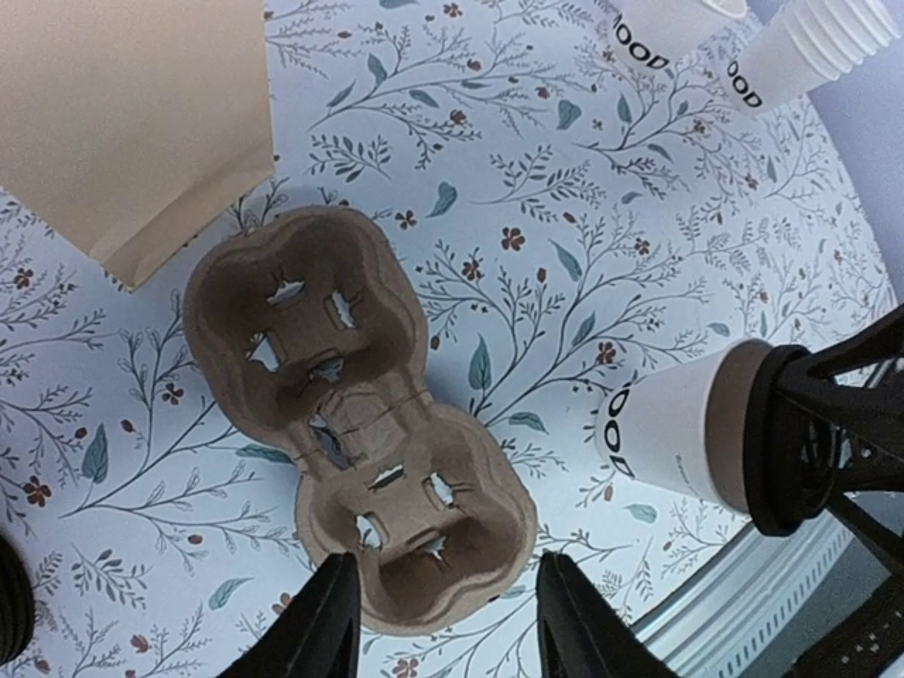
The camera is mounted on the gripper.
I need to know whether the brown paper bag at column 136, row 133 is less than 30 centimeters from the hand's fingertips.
Yep.
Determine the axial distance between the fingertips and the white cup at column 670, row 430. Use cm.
It's 11 centimeters.
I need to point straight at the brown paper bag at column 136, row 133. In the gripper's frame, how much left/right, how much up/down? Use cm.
It's 12 centimeters to the left and 9 centimeters up in the gripper's frame.
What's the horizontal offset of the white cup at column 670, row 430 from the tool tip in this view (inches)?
Best guess: 4 inches to the right.
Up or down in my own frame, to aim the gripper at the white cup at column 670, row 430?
For pointing at the white cup at column 670, row 430, the required vertical shift in the gripper's own frame is down.
